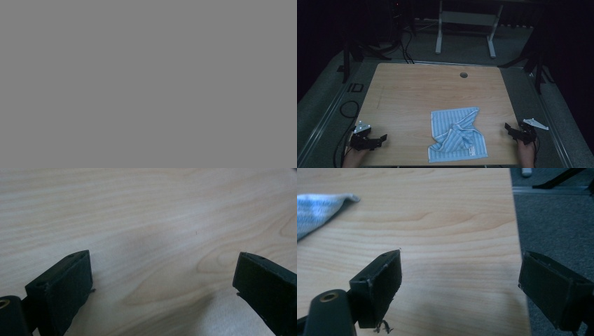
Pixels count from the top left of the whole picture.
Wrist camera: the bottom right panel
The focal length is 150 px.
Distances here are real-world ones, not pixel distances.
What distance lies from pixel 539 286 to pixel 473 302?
47 millimetres

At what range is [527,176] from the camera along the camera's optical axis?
126.0cm

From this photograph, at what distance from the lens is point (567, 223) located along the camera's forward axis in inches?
36.13

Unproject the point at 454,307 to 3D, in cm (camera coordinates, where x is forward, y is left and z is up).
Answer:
(11.0, -0.7, -4.0)

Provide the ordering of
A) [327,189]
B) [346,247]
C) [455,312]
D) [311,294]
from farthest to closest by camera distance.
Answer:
1. [327,189]
2. [346,247]
3. [311,294]
4. [455,312]

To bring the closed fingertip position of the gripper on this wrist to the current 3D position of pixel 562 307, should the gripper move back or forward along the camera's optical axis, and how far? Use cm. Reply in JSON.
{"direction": "back", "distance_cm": 4.6}

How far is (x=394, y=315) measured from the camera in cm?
11.1

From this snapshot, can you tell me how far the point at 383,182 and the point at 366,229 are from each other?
0.321 ft

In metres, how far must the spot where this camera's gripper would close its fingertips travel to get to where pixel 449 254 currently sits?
0.026

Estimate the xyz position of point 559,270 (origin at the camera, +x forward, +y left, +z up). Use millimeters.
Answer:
(70, -53, -9)

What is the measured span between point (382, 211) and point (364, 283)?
14.4 centimetres

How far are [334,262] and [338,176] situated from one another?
0.190 metres

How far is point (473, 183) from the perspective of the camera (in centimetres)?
19.7

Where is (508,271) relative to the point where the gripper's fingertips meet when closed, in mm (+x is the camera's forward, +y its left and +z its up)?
(8, -41, -9)

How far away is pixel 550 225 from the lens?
0.925 meters

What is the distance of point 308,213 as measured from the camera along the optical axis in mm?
178

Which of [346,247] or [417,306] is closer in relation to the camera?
[417,306]

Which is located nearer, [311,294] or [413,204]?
[311,294]

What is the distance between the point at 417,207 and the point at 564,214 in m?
1.125

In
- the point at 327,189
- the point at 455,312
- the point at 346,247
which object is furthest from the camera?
the point at 327,189

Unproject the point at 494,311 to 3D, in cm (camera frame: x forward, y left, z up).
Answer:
(10.5, -3.4, -4.2)

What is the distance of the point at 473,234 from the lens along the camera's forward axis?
147 mm

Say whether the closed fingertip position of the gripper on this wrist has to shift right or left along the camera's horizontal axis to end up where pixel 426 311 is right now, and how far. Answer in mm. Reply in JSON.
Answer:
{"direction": "left", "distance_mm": 23}

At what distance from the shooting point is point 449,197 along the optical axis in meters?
0.186

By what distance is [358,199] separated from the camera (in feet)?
0.675

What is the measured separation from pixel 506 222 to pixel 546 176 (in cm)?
144.3
